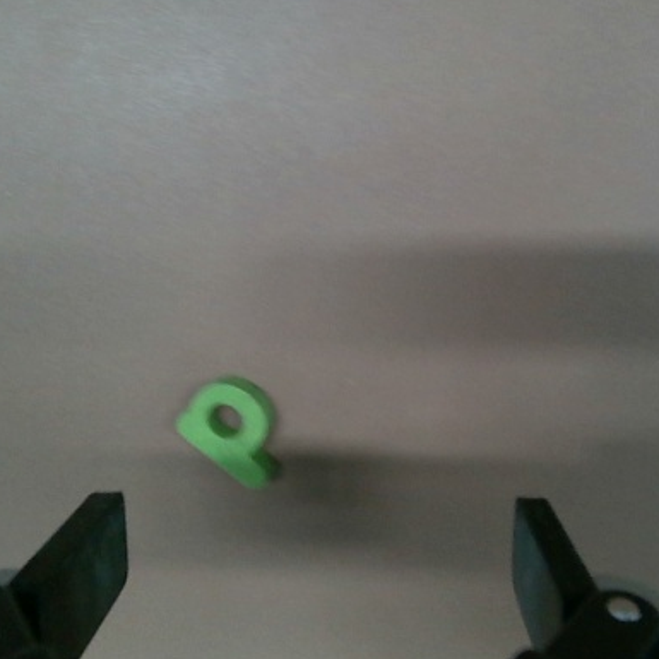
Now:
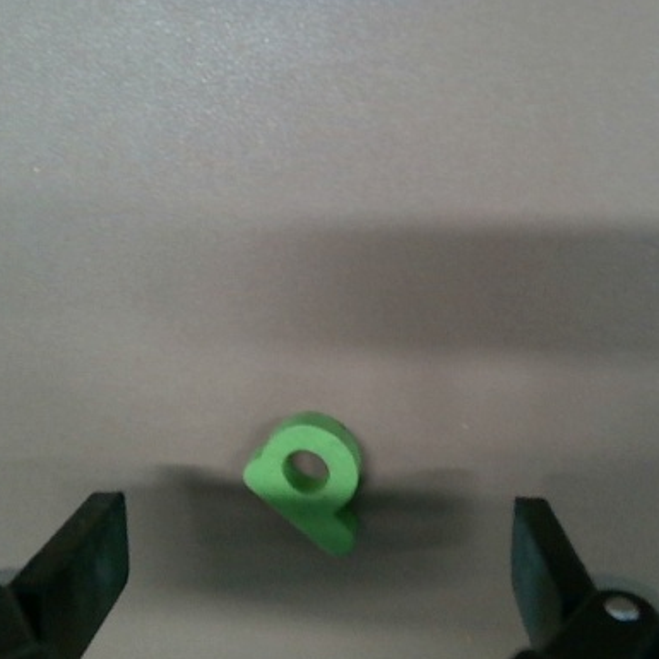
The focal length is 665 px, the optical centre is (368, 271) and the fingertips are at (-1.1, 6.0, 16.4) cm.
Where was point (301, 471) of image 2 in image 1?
[221, 421]
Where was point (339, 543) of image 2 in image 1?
[254, 478]
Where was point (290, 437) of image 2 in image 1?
[211, 394]
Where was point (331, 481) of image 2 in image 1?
[245, 429]
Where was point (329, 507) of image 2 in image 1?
[244, 449]
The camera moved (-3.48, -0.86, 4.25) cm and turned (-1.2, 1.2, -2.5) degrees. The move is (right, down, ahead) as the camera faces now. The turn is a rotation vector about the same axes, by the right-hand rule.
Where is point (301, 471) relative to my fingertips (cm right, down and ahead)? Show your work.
Match in image 1: (221, 421)
Lens distortion: small
Corrected for the turn = (221, 421) rotated by (1.2, -1.2, 2.5) degrees = (201, 400)
Parallax in x = 201 − 301 = -100 px
Pixels from centre = 201 − 368 = -167 px
Depth = (focal length × move right − pixels from centre × move ahead) / parallax = (665 × (-3.48) − (-167) × 4.25) / (-100) = (-2314.2 − (-709.75)) / (-100) = -1604.45 / (-100) = 16.0 cm
Right of the camera = (x − centre x) × depth / focal length = (301 − 368) × 16.0 / 665 = -1.6 cm
Down from the camera = (y − centre y) × depth / focal length = (471 − 271) × 16.0 / 665 = 4.8 cm
From the fingertips = (right, down, depth) − fingertips = (-1.6, 4.8, 16.0) − (-1.1, 6.0, 16.4) = (-0.5, -1.2, -0.4) cm
Between the fingers? maybe
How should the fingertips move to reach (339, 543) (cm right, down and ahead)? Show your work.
Match in image 1: (254, 478)
Lens distortion: small
Corrected for the turn = (254, 478) rotated by (1.2, -1.2, 2.5) degrees = (232, 458)
Parallax in x = 232 − 339 = -107 px
Pixels from centre = 232 − 368 = -136 px
Depth = (focal length × move right − pixels from centre × move ahead) / parallax = (665 × (-3.48) − (-136) × 4.25) / (-107) = (-2314.2 − (-578)) / (-107) = -1736.2 / (-107) = 16.2 cm
Right of the camera = (x − centre x) × depth / focal length = (339 − 368) × 16.2 / 665 = -0.7 cm
Down from the camera = (y − centre y) × depth / focal length = (543 − 271) × 16.2 / 665 = 6.6 cm
From the fingertips = (right, down, depth) − fingertips = (-0.7, 6.6, 16.2) − (-1.1, 6.0, 16.4) = (0.4, 0.6, -0.2) cm
Between the fingers? yes
